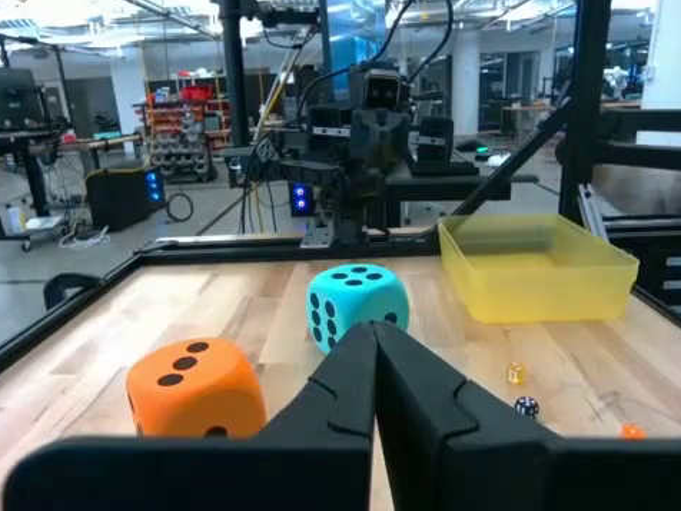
Question: how far is the orange-red die near (195, 397) off the gripper centerline, left or right?
Answer: left 3.9 inches

Question: How far must you still advance to be level with the orange-red die near (195, 397)?
Answer: about 6.0 inches

Question: Do you know how far the fingertips are from the teal die near (358, 294)?
Answer: about 13.0 inches

